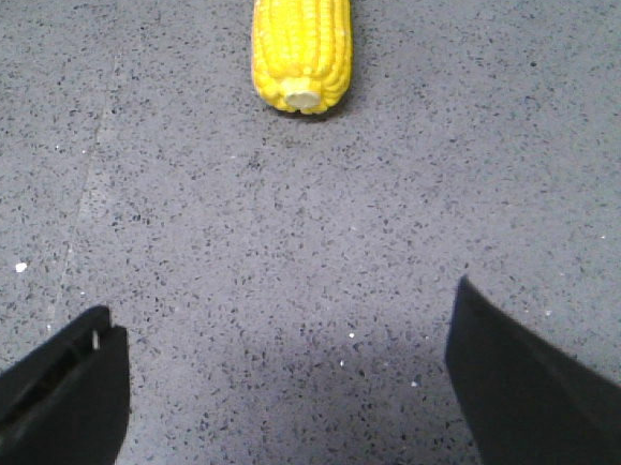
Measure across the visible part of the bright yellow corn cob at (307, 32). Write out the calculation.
Physical span ≈ 5.0 cm
Endpoints: (252, 32), (350, 32)
Span in pixels = 350 - 252 = 98 px
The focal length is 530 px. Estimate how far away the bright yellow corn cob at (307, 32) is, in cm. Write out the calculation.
Distance = focal length * physical span / span in pixels = 530 * 5.0 / 98 = 27.0 cm
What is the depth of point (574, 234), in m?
0.256
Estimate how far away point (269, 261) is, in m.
0.250
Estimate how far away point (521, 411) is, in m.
0.085
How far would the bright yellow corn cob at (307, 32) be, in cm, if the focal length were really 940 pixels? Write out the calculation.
Distance = focal length * physical span / span in pixels = 940 * 5.0 / 98 = 48.0 cm
